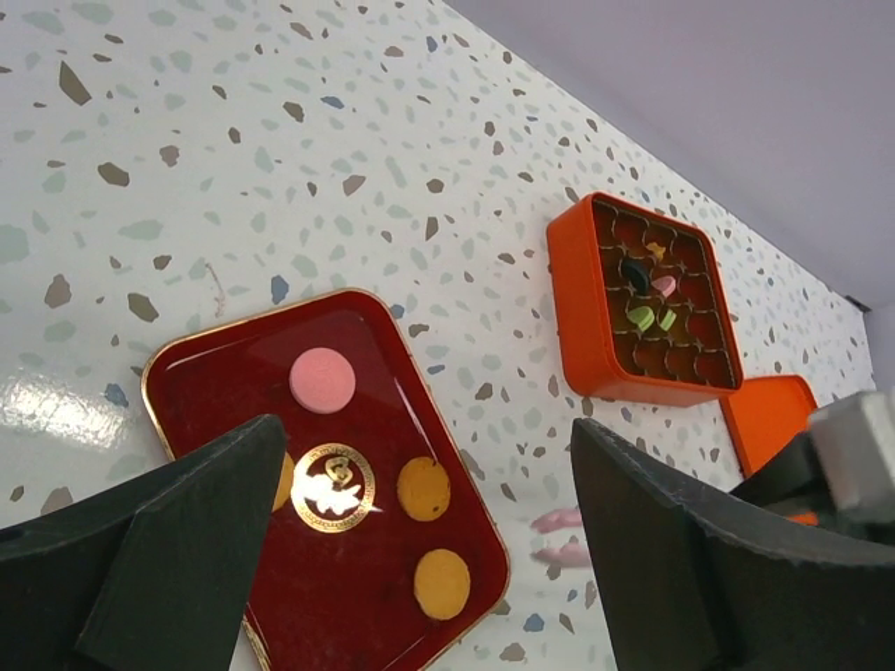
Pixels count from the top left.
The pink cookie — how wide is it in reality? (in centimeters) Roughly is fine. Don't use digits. Four centimetres.
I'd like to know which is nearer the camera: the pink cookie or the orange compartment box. The pink cookie.
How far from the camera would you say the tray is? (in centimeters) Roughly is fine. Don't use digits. Thirty-four centimetres.
